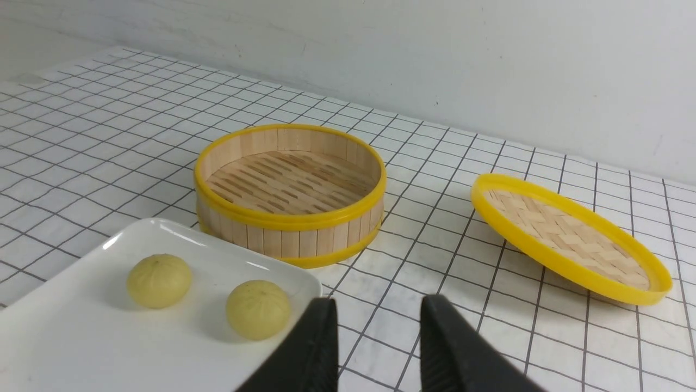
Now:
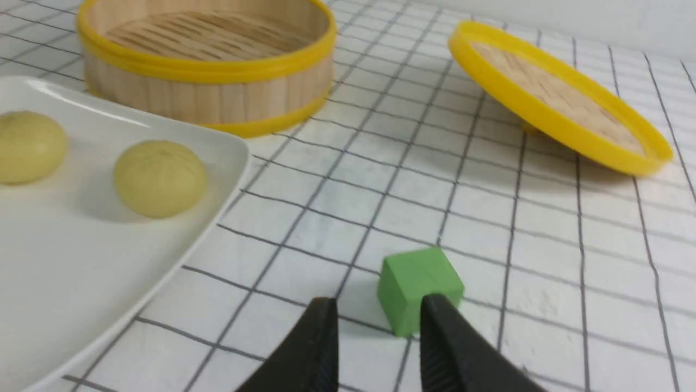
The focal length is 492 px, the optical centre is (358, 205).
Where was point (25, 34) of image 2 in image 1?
[148, 168]
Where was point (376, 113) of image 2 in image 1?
[418, 243]
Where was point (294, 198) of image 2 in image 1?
[353, 324]
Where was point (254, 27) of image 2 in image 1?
[323, 165]
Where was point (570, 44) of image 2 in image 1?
[592, 169]
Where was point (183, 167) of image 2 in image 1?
[275, 305]
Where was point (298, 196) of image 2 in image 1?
[356, 322]
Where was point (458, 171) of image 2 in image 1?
[484, 303]
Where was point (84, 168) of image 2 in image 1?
[199, 295]
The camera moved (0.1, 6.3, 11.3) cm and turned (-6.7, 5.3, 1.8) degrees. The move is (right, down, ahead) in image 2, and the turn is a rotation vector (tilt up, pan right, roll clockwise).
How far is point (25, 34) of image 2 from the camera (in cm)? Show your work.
Same point in image 1: (148, 168)
Lens distortion: small
Corrected for the turn = (148, 168) rotated by (6.7, -5.3, -1.8) degrees = (86, 114)
Shift in y = 114 − 34 = 80 px
Pixels from centre = 114 − 205 = -91 px
Depth = (focal length × move down − pixels from centre × move ahead) / shift = (492 × 6.3 − (-91) × 11.3) / 80 = (3099.6 − (-1028.3)) / 80 = 4127.9 / 80 = 51.6 cm
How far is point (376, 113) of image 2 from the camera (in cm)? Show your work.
Same point in image 1: (418, 243)
Lens distortion: small
Corrected for the turn = (418, 243) rotated by (6.7, -5.3, -1.8) degrees = (372, 184)
Shift in y = 184 − 113 = 71 px
Pixels from centre = 184 − 205 = -21 px
Depth = (focal length × move down − pixels from centre × move ahead) / shift = (492 × 6.3 − (-21) × 11.3) / 71 = (3099.6 − (-237.3)) / 71 = 3336.9 / 71 = 47.0 cm
